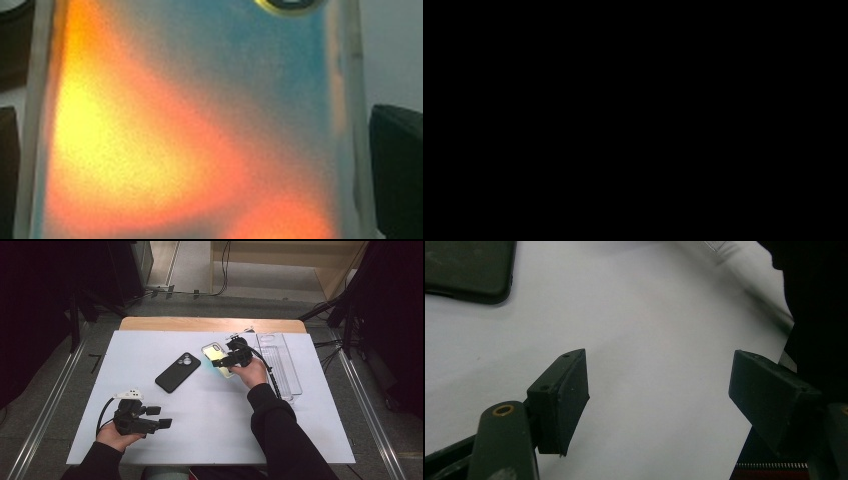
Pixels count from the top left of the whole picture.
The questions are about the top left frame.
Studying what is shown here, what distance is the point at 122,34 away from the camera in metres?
0.09

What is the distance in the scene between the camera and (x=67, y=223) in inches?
3.02

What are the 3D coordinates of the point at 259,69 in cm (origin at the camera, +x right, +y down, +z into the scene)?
(0.9, -0.9, 8.7)

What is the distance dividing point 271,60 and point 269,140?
0.052ft

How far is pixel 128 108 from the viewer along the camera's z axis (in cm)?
8.3

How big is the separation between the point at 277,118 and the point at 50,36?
4.7 centimetres

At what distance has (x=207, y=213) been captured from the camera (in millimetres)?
79

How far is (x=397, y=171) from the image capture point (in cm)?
9.4

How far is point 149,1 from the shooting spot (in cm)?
8.9

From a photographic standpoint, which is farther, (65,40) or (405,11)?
(405,11)

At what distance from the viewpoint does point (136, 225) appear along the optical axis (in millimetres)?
78

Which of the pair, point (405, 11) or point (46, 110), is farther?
point (405, 11)

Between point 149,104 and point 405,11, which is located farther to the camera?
point 405,11

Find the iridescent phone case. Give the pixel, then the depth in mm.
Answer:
[192,163], 81 mm

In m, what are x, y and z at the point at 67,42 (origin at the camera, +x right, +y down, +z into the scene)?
(-0.028, -0.015, 0.086)

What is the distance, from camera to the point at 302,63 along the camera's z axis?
88 millimetres

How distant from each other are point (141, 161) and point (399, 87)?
9.8 centimetres
